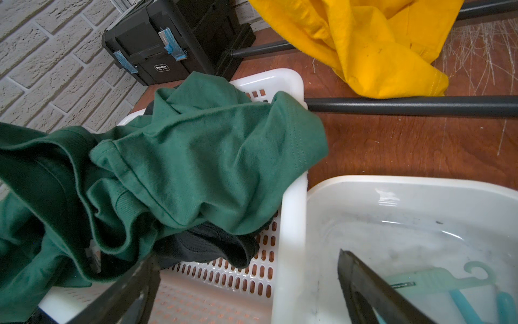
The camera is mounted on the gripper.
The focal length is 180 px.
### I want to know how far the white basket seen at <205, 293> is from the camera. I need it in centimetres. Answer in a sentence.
Relative to the camera, the white basket seen at <205, 293> sits at a depth of 21 cm.

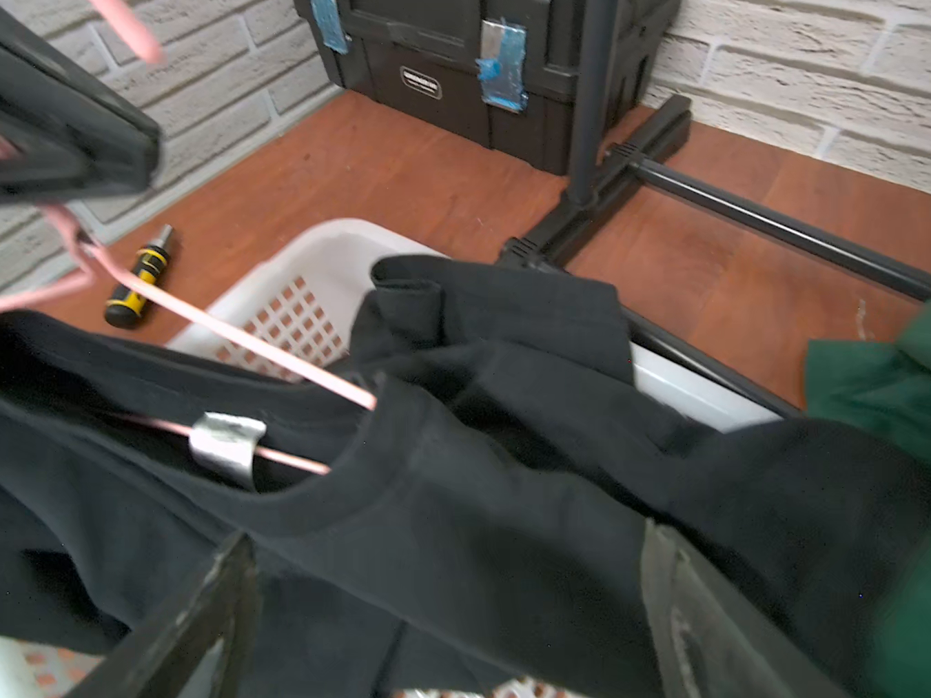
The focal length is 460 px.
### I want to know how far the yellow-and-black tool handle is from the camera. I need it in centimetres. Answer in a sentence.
Relative to the camera, the yellow-and-black tool handle sits at a depth of 41 cm.

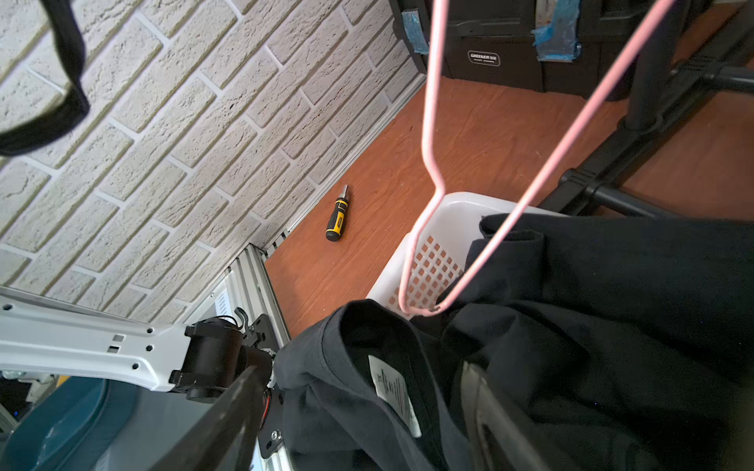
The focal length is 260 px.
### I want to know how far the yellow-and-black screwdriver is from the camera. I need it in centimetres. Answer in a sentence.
Relative to the camera, the yellow-and-black screwdriver sits at a depth of 49 cm.

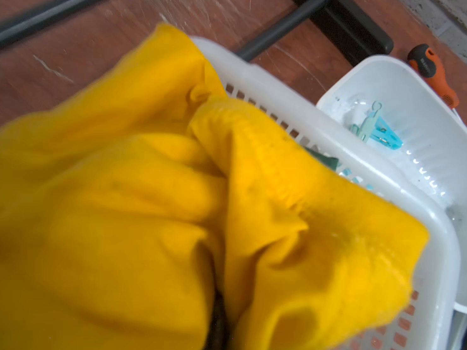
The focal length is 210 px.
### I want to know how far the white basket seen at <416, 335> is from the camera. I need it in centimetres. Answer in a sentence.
Relative to the camera, the white basket seen at <416, 335> sits at a depth of 14 cm.

